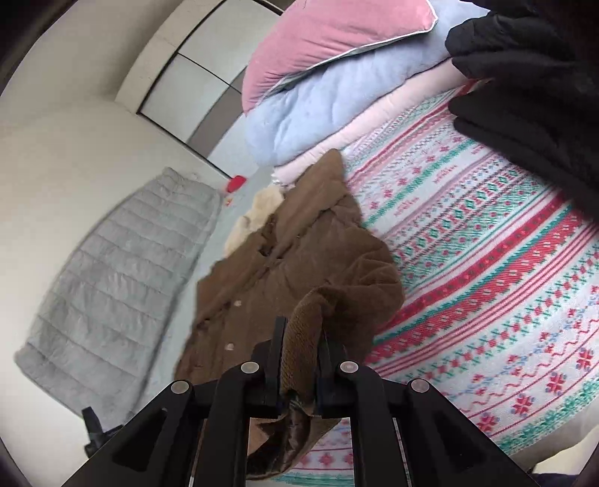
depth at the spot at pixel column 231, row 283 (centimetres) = 51
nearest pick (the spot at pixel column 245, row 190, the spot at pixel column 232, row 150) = spot at pixel column 245, row 190
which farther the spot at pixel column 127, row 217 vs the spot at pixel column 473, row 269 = spot at pixel column 127, row 217
